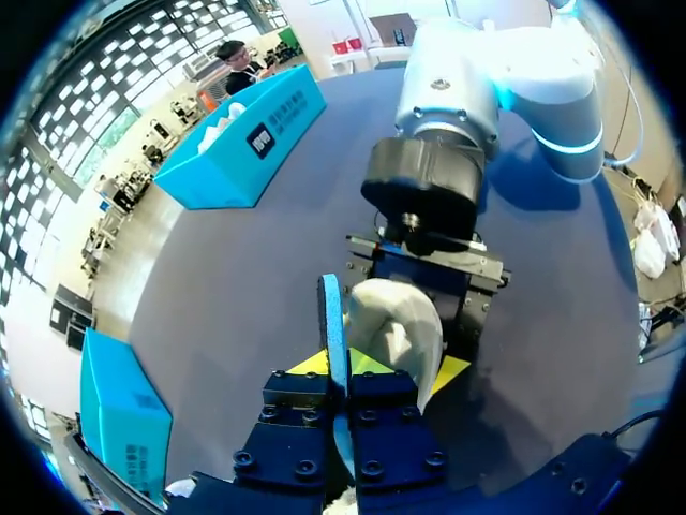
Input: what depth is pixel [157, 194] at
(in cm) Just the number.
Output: 370.3
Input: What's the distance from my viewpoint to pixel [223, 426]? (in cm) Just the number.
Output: 20.9
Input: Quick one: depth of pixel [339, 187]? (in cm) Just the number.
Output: 32.5
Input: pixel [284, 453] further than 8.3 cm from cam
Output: no
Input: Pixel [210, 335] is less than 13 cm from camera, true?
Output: no
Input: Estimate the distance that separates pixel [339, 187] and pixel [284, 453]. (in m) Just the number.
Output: 0.325
